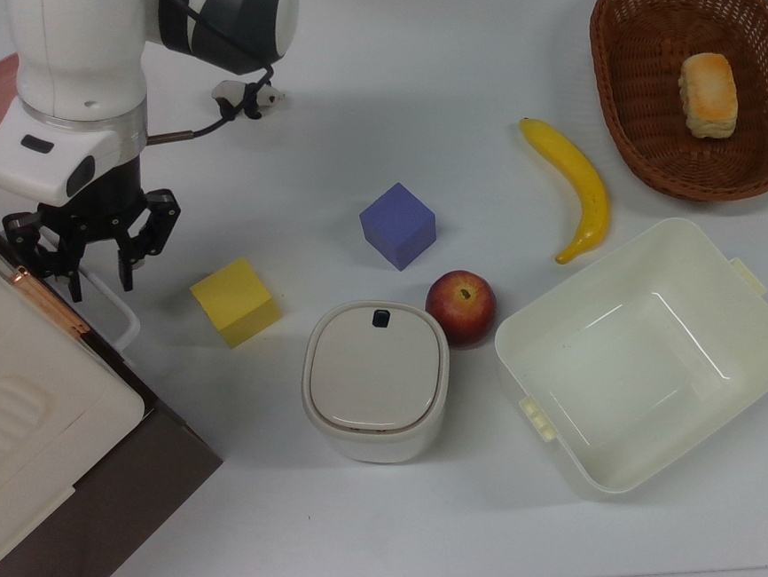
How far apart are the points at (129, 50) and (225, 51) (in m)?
0.074
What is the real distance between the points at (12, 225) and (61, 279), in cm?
7.6
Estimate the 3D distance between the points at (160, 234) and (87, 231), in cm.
6.8
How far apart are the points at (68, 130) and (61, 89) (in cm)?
3.3
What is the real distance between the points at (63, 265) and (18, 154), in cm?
16.2
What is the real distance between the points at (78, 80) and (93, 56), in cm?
2.3
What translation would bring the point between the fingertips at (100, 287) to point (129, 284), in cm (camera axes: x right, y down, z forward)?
2.6, -0.2, 0.1
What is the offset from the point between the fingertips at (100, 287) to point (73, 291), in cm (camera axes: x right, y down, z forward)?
-1.1, 0.3, -3.0
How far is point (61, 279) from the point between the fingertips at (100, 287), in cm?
4.5
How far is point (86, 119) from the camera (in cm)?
56.0
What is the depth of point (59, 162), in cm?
55.3
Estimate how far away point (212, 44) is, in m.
0.595
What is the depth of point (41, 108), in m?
0.553
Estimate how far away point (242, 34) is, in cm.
58.5
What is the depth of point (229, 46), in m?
0.592
